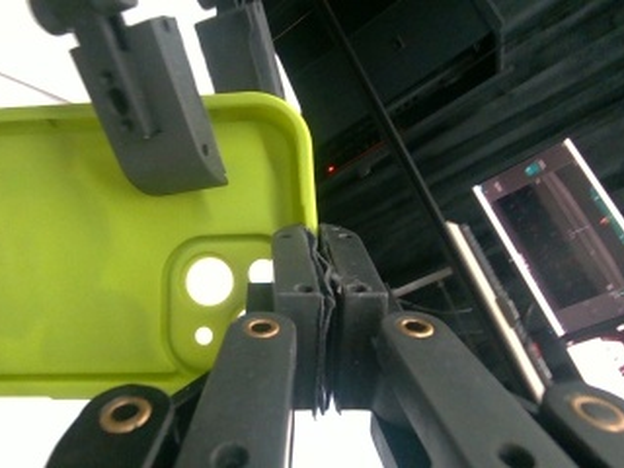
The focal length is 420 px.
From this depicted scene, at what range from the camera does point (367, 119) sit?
1555 mm

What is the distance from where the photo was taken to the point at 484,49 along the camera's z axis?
1573 mm

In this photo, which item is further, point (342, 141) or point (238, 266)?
point (342, 141)

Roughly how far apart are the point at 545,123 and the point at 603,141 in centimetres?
22.3

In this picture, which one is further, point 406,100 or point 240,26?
point 406,100

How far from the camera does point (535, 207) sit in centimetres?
158.8

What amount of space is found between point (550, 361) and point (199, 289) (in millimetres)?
1904

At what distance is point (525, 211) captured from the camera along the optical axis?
160.0 cm

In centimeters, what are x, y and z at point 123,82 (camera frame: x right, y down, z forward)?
(-4.0, -3.2, 8.5)

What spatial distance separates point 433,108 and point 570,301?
2.793ft

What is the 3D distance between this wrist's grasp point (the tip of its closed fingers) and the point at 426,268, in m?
2.007

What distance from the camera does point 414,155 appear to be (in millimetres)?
2130

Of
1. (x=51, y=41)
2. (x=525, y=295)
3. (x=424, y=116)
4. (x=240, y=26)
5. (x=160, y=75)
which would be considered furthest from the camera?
(x=424, y=116)

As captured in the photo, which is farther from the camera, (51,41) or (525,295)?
(525,295)

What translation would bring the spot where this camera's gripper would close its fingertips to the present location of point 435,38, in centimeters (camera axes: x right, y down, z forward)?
(43.7, -70.5, 143.2)

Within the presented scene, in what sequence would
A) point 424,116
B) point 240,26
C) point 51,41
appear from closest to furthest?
point 240,26 < point 51,41 < point 424,116

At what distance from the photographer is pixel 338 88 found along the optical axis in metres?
1.534

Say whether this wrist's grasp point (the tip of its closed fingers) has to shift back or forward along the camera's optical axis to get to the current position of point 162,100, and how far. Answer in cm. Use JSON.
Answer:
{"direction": "back", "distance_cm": 2.3}

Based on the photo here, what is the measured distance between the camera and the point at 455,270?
114.4 centimetres

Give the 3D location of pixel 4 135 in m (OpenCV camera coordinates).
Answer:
(-0.077, -0.025, 0.098)

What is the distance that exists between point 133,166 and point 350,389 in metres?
0.070

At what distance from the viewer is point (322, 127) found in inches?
62.67

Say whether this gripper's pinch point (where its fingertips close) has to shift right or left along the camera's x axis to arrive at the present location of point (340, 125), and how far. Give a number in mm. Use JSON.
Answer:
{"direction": "right", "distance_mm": 101}

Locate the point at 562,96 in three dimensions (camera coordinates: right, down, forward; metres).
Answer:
(1.054, -0.583, 1.887)

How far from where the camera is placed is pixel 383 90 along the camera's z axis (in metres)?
1.632

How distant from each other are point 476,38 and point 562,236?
2.461 ft

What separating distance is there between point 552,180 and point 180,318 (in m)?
1.725
